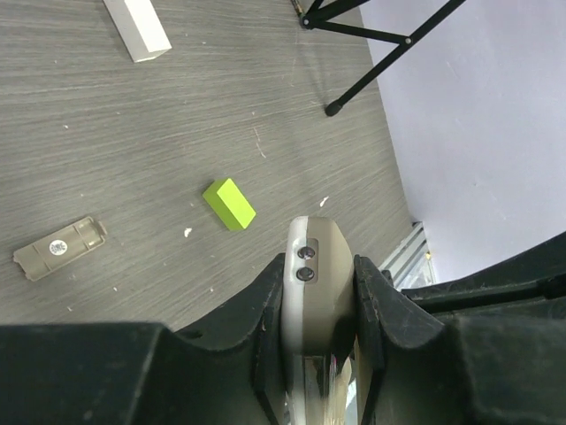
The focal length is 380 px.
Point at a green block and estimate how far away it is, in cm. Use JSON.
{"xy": [228, 203], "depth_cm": 38.0}
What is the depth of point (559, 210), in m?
0.698
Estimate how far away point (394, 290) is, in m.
0.103
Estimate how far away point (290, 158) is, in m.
0.506
